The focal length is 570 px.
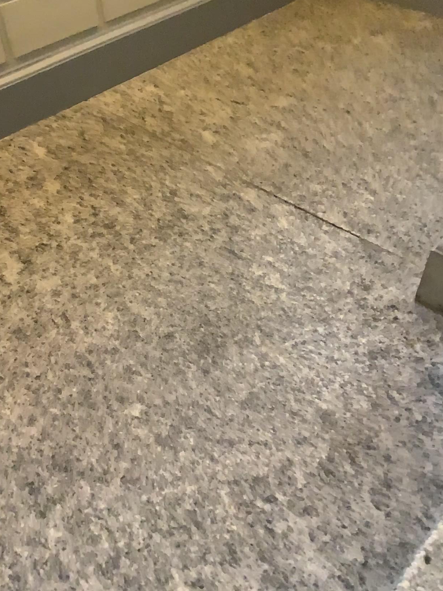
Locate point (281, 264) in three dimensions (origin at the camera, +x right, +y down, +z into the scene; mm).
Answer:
(244, -125, 2316)

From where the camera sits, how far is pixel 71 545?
5.13ft

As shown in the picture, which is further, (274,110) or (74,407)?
(274,110)

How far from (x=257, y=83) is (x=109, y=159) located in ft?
3.65

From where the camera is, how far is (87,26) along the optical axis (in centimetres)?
311

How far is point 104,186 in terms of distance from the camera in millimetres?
2703

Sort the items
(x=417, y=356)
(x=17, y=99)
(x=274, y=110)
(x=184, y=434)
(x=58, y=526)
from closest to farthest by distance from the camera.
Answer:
(x=58, y=526), (x=184, y=434), (x=417, y=356), (x=17, y=99), (x=274, y=110)

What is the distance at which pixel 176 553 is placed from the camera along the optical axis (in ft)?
5.07

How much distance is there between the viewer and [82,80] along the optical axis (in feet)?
10.5

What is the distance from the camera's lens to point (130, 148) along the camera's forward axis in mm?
2928

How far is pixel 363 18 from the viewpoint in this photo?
404 cm

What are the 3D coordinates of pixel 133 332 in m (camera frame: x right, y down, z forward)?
(-0.32, 0.13, 2.08)

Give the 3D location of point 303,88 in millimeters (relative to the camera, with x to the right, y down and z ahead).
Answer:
(483, -1211, 3343)

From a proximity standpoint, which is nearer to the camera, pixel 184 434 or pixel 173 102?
pixel 184 434

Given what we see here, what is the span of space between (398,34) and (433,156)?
1497mm

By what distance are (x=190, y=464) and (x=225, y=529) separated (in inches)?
8.5

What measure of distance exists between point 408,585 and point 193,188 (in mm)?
1849

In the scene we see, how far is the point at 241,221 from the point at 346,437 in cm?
110

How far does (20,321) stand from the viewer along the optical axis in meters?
2.13

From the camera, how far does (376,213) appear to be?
253 centimetres

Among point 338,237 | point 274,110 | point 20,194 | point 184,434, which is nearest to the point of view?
point 184,434

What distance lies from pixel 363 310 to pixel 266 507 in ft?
2.75

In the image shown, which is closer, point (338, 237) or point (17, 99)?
point (338, 237)
